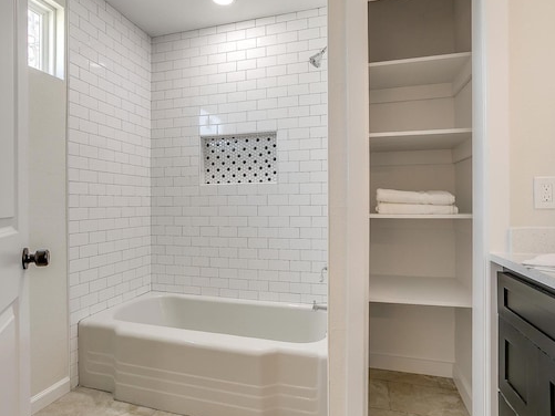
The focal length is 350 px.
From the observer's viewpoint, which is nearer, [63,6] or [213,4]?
[63,6]

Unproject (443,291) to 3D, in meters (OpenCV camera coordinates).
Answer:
(0.89, 0.45, 1.96)

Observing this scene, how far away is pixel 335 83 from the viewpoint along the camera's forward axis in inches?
64.9

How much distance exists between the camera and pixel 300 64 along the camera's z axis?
2.81 m

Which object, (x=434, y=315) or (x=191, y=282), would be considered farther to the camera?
(x=191, y=282)

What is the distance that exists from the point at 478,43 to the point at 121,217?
261 cm

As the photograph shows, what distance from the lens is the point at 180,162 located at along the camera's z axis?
3.13m

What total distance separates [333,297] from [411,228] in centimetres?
92

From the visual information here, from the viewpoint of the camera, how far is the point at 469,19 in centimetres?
195

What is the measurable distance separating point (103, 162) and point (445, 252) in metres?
2.51

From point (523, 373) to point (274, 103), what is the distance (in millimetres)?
2329

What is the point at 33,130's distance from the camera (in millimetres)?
2028

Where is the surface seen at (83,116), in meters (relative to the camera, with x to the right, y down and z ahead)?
(-1.39, -0.66, 2.43)

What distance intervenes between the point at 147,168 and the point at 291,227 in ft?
4.76

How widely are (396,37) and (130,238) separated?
2518 mm

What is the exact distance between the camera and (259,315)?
2.85 metres

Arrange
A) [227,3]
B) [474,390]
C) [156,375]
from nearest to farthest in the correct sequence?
[474,390] < [156,375] < [227,3]

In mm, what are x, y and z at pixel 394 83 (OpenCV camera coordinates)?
(700, -750, 2150)

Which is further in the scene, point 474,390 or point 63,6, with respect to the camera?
point 63,6

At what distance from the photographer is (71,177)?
232cm

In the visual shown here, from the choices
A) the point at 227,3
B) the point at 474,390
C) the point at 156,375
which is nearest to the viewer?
the point at 474,390

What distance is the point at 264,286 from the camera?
9.59 feet

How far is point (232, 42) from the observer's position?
117 inches
